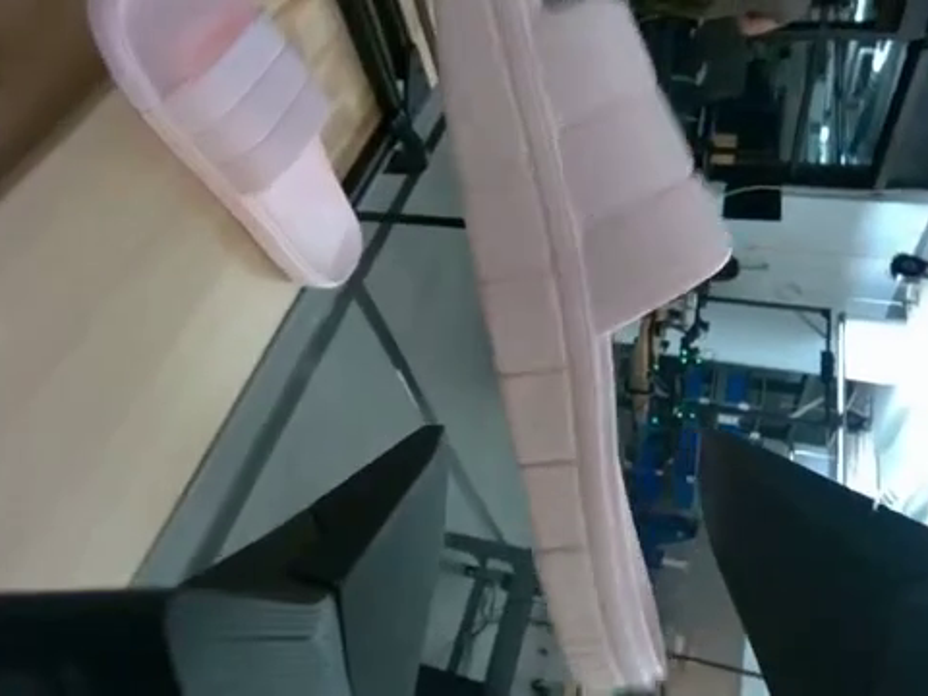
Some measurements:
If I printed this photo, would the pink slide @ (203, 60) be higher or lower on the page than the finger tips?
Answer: Higher.
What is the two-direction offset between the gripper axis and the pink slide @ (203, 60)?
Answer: 0.187 metres left and 0.080 metres up.
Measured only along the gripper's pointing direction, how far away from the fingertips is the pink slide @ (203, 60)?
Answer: 0.277 metres.
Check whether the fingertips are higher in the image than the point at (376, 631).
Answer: Yes.
